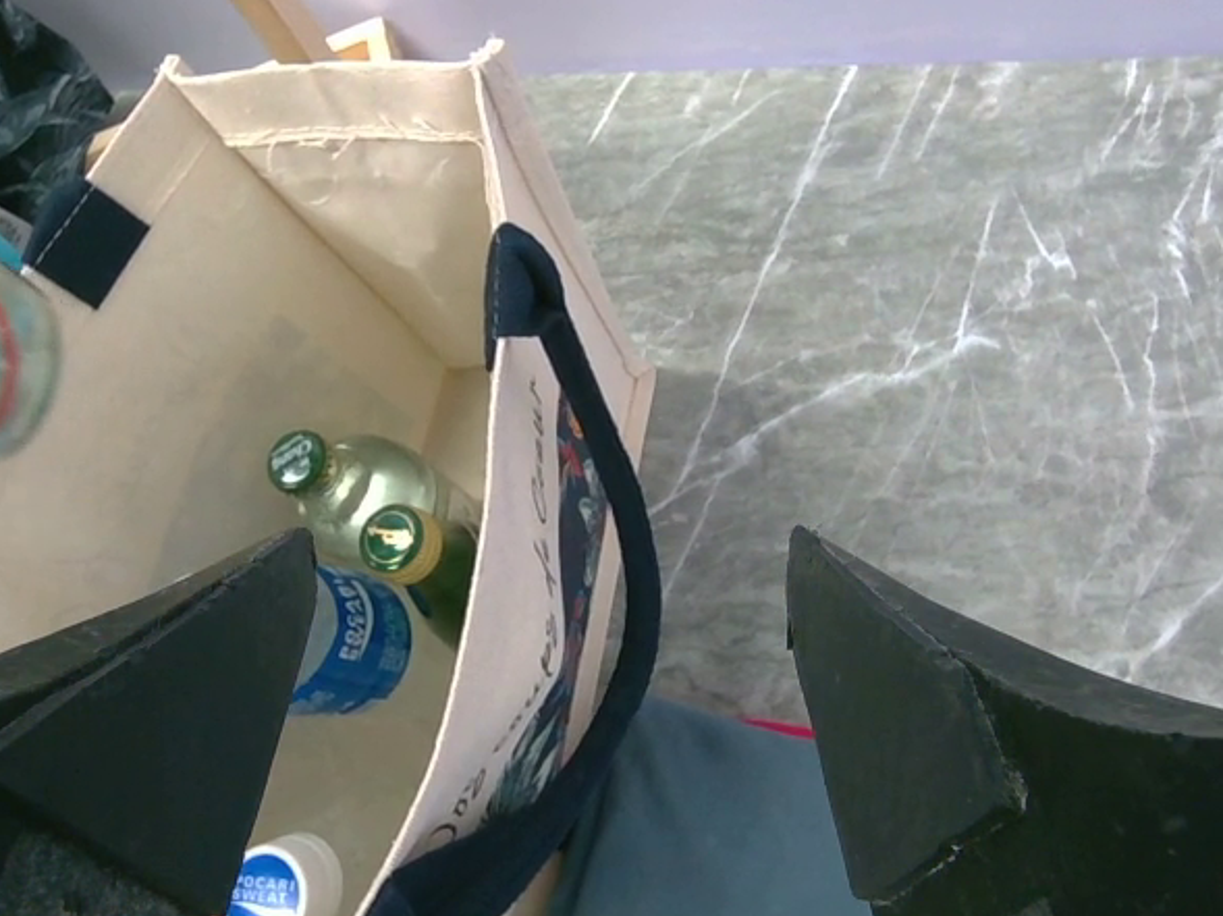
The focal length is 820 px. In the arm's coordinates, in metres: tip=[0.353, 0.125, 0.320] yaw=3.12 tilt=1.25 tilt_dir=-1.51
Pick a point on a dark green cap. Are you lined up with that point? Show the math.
Dark green cap: at (297, 458)
Where the gripper would land, going straight down: (712, 685)
Offset right in the image ≈ -0.147 m
Offset up in the image ≈ 0.078 m
Image right, in the arm's axes = (cos(yaw), sin(yaw)) = (cos(3.12), sin(3.12)) = (-1.000, 0.022)
Image up, in the arm's axes = (-sin(yaw), cos(yaw)) = (-0.022, -1.000)
Move = offset right × image right + offset up × image up = -0.147 × (-1.000, 0.022) + 0.078 × (-0.022, -1.000) = (0.145, -0.081) m
Target = tip + move = (0.353, 0.125) + (0.145, -0.081) = (0.498, 0.044) m
Distance to move = √(0.145² + (-0.081)²) = 0.166 m
Lined up (within 0.02 m)? 0.166 ≥ 0.02, so no
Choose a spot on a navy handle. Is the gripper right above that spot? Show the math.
Navy handle: at (441, 900)
Where the gripper would land, going straight down: (712, 685)
Offset right in the image ≈ -0.049 m
Offset up in the image ≈ -0.071 m
Image right, in the arm's axes = (cos(yaw), sin(yaw)) = (cos(3.12), sin(3.12)) = (-1.000, 0.022)
Image up, in the arm's axes = (-sin(yaw), cos(yaw)) = (-0.022, -1.000)
Move = offset right × image right + offset up × image up = -0.049 × (-1.000, 0.022) + (-0.071) × (-0.022, -1.000) = (0.051, 0.070) m
Target = tip + move = (0.353, 0.125) + (0.051, 0.070) = (0.404, 0.195) m
Distance to move = √(0.051² + 0.070²) = 0.087 m
Lined up (within 0.02 m)? 0.087 ≥ 0.02, so no
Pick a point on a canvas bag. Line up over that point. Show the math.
Canvas bag: at (260, 271)
Where the gripper would land, going straight down: (712, 685)
Offset right in the image ≈ -0.172 m
Offset up in the image ≈ 0.164 m
Image right, in the arm's axes = (cos(yaw), sin(yaw)) = (cos(3.12), sin(3.12)) = (-1.000, 0.022)
Image up, in the arm's axes = (-sin(yaw), cos(yaw)) = (-0.022, -1.000)
Move = offset right × image right + offset up × image up = -0.172 × (-1.000, 0.022) + 0.164 × (-0.022, -1.000) = (0.168, -0.168) m
Target = tip + move = (0.353, 0.125) + (0.168, -0.168) = (0.521, -0.043) m
Distance to move = √(0.168² + (-0.168)²) = 0.238 m
Lined up to begin with (within 0.02 m)? 0.238 ≥ 0.02, so no
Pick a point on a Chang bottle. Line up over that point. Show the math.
Chang bottle: at (339, 482)
Where the gripper would land, going straight down: (712, 685)
Offset right in the image ≈ -0.137 m
Offset up in the image ≈ 0.072 m
Image right, in the arm's axes = (cos(yaw), sin(yaw)) = (cos(3.12), sin(3.12)) = (-1.000, 0.022)
Image up, in the arm's axes = (-sin(yaw), cos(yaw)) = (-0.022, -1.000)
Move = offset right × image right + offset up × image up = -0.137 × (-1.000, 0.022) + 0.072 × (-0.022, -1.000) = (0.135, -0.075) m
Target = tip + move = (0.353, 0.125) + (0.135, -0.075) = (0.488, 0.050) m
Distance to move = √(0.135² + (-0.075)²) = 0.154 m
Lined up to begin with (within 0.02 m)? 0.154 ≥ 0.02, so no
